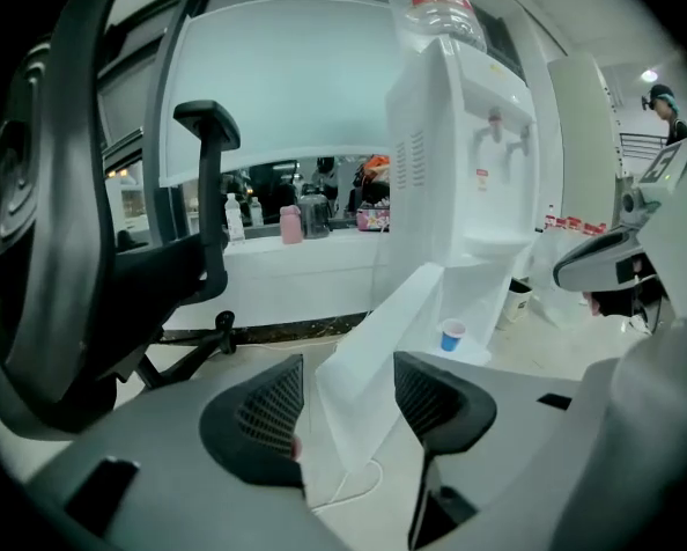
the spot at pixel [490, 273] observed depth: 40.0 cm
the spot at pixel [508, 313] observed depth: 54.9 cm
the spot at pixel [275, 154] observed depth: 69.8 cm
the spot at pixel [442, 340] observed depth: 46.7 cm
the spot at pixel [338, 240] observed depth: 59.0 cm
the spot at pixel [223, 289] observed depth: 27.9 cm
